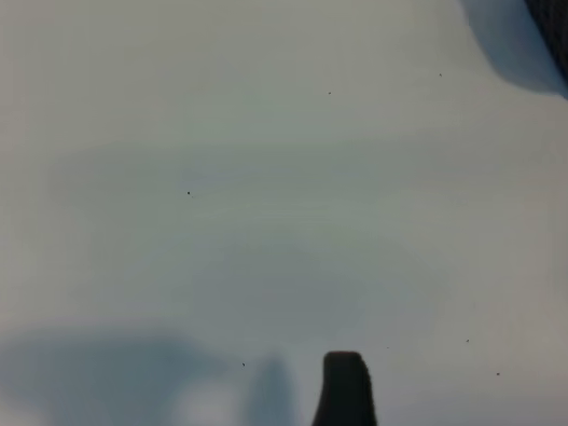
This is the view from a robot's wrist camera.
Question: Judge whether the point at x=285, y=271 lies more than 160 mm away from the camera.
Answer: Yes

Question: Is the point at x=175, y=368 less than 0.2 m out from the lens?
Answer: No

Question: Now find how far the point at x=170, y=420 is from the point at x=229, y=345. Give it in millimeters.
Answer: About 44 mm

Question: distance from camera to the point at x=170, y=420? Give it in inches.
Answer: About 10.4 in

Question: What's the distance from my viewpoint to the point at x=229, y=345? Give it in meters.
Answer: About 0.282 m

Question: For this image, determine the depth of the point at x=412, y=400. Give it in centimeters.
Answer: About 27.1 cm

